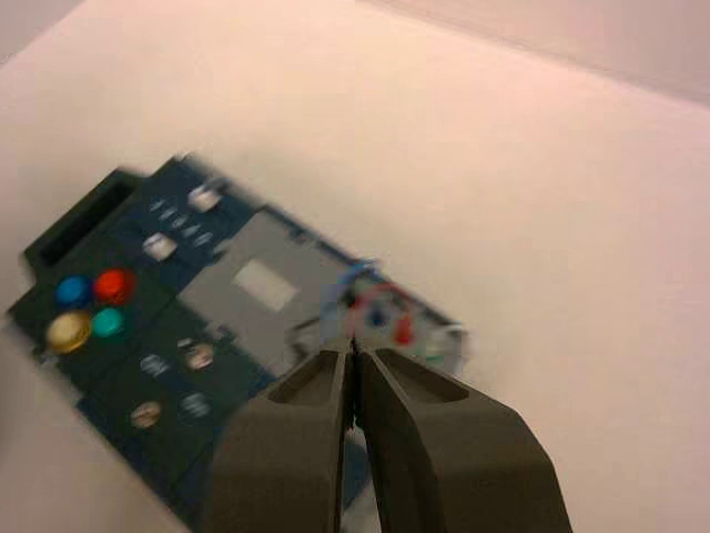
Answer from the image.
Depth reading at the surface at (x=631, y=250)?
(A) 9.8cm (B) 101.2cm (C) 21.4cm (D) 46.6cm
(D)

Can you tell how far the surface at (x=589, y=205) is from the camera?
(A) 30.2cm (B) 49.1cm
(B)

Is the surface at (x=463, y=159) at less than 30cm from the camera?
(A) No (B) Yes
(A)

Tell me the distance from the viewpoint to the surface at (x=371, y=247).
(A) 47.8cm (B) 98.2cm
(A)

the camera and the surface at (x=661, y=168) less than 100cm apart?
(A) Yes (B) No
(A)

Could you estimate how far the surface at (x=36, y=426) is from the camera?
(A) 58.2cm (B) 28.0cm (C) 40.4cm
(C)

